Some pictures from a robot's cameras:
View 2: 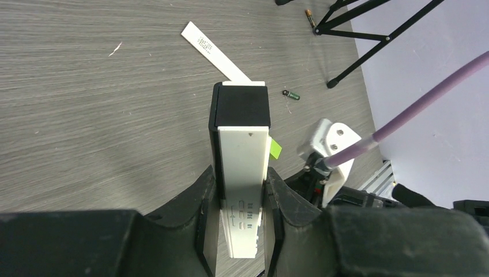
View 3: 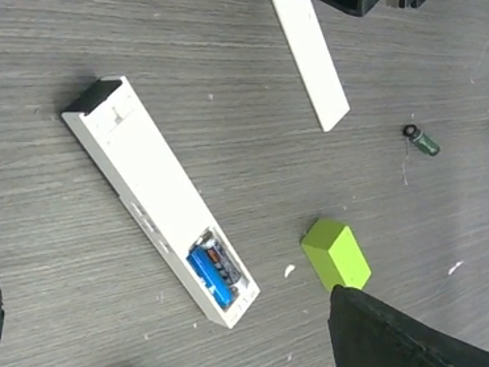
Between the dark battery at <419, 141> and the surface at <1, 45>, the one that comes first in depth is the surface at <1, 45>.
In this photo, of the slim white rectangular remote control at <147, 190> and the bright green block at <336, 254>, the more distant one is the bright green block.
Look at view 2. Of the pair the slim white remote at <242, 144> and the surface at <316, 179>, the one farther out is the surface at <316, 179>.
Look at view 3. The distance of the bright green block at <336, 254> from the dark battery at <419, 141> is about 6in.
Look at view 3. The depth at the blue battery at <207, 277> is 12in.
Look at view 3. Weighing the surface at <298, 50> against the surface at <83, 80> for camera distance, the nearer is the surface at <83, 80>.
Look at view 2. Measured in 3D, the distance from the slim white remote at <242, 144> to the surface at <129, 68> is 11in.
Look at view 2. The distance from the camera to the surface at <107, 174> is 11in.
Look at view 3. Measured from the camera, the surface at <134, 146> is 10in away.
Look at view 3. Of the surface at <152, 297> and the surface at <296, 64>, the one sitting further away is the surface at <296, 64>.
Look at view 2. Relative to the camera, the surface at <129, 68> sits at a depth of 12in.
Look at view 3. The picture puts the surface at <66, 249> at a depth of 10in.
